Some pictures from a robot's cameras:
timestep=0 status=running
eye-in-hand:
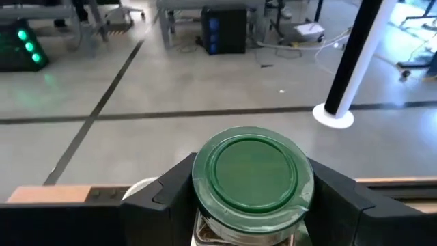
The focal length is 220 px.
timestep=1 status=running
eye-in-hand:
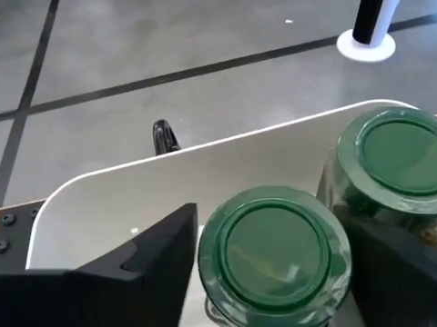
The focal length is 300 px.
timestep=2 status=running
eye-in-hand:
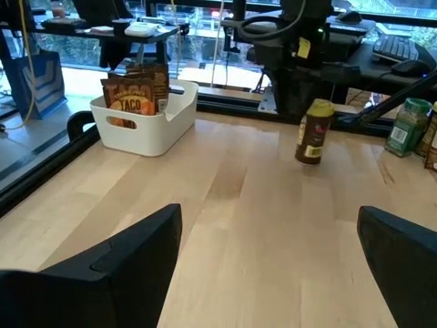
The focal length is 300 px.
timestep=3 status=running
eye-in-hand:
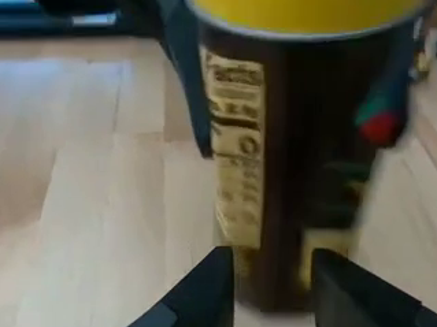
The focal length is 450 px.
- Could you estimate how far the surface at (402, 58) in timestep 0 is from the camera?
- The depth is 2.48 m.
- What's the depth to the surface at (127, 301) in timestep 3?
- Estimated at 0.28 m.
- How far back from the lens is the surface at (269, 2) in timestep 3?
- About 0.08 m from the camera.
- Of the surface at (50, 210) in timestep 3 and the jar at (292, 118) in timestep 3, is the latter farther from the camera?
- No.
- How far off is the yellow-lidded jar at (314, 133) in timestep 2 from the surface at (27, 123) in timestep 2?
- Roughly 2.76 m.
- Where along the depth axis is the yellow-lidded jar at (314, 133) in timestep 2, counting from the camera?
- I'd say 0.48 m.
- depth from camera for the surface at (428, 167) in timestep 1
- Close to 0.09 m.
